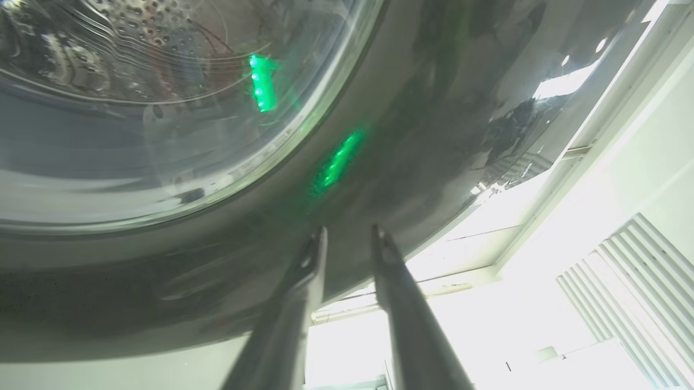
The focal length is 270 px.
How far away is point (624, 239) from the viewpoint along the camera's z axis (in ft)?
5.085

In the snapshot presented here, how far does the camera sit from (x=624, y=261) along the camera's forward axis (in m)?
1.552

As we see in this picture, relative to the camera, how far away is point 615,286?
1.592m

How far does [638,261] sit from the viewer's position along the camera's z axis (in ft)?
4.839
